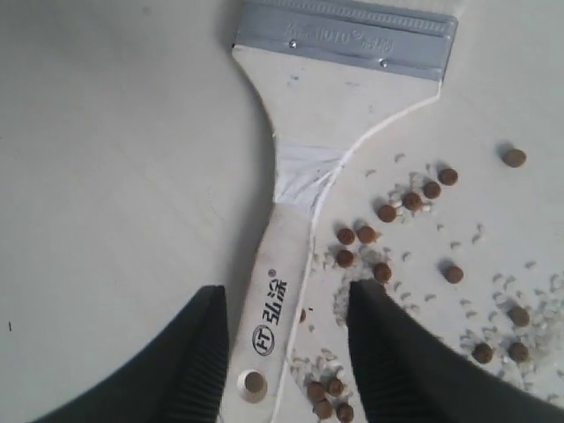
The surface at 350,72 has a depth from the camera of 199 millimeters.
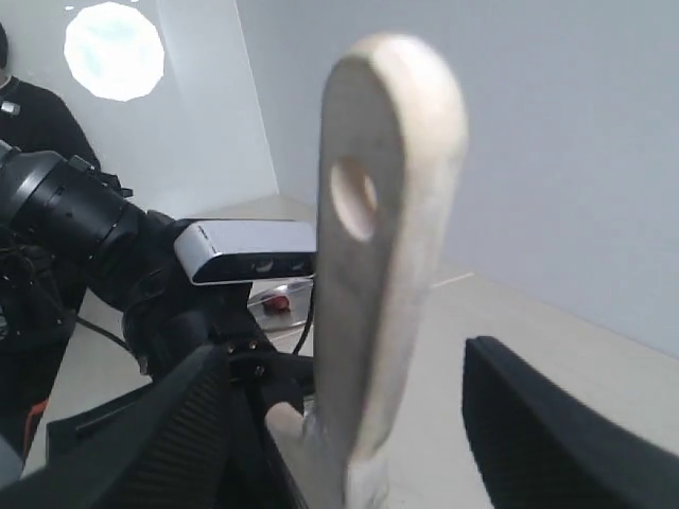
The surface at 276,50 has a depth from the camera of 1725 millimeters.
